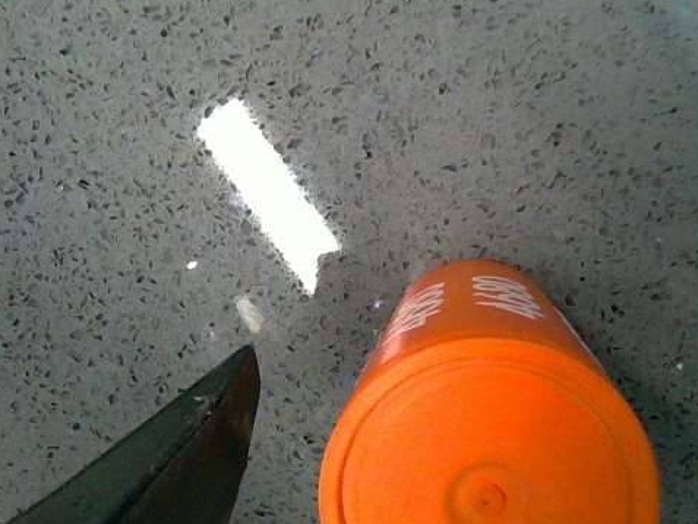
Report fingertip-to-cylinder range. 27 mm.
